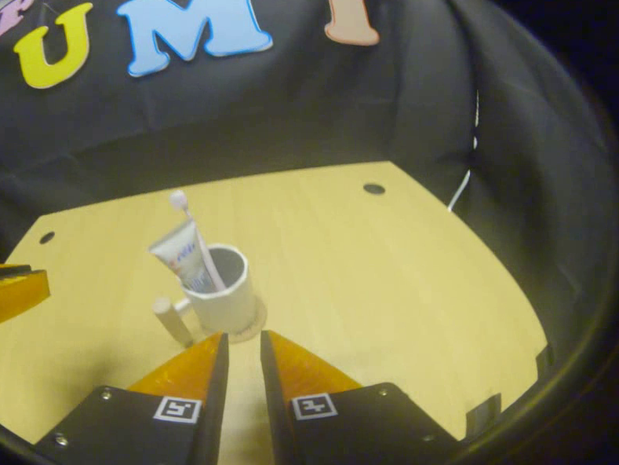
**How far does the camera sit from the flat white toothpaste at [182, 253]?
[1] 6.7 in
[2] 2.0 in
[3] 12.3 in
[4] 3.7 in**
1

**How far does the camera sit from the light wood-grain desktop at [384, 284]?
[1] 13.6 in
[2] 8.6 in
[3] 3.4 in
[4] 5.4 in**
1

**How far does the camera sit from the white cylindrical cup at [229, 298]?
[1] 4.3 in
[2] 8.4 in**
2

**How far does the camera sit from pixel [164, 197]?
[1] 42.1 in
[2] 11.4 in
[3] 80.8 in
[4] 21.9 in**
4

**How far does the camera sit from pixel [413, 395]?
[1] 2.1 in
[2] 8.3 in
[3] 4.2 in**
2

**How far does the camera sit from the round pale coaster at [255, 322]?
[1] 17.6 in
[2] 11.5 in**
2

